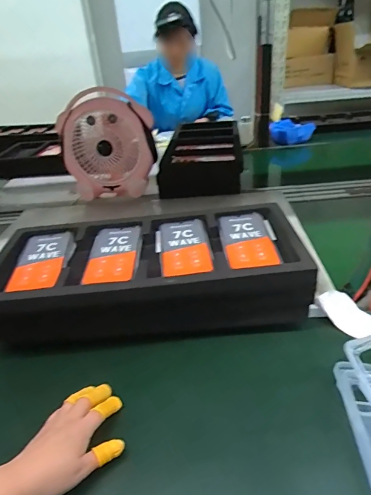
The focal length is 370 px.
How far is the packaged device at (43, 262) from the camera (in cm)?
59.3
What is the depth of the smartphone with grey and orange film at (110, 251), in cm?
59.6
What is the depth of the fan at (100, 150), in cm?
99.6
